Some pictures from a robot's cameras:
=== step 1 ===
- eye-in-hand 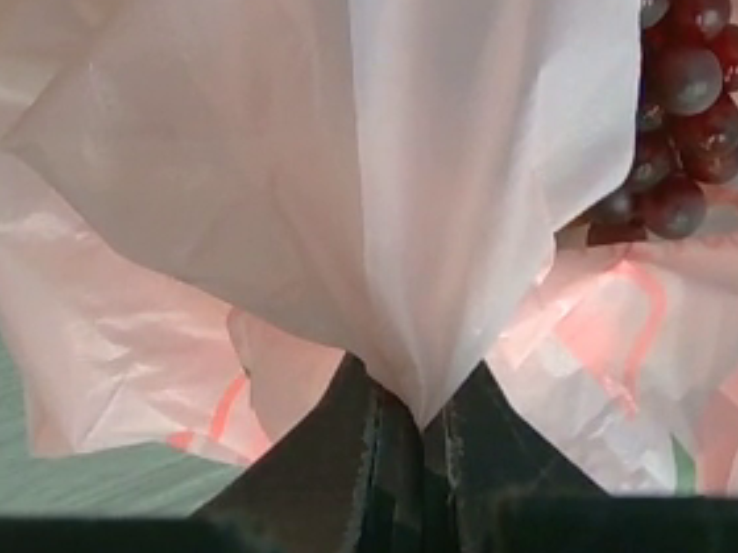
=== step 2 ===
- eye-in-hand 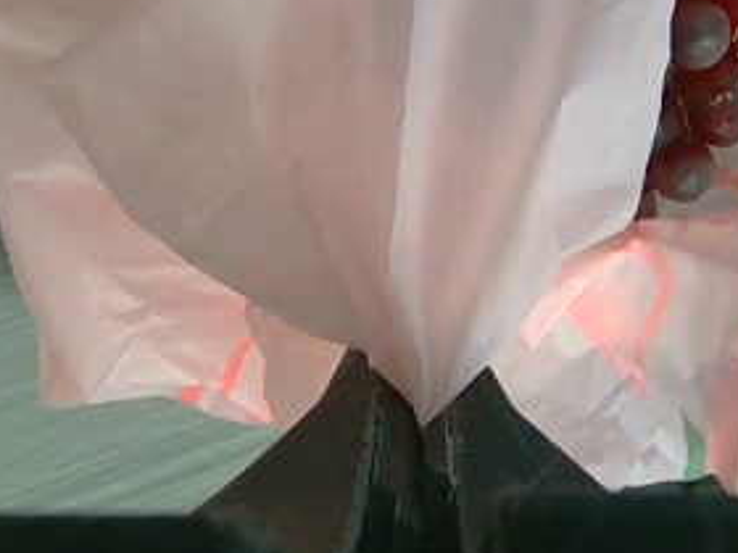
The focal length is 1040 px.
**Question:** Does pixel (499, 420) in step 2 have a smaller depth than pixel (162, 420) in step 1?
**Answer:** yes

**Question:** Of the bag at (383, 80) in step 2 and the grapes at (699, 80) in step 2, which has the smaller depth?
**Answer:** bag

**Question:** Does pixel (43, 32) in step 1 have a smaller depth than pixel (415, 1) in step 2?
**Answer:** no

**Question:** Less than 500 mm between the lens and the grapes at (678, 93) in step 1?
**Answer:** yes

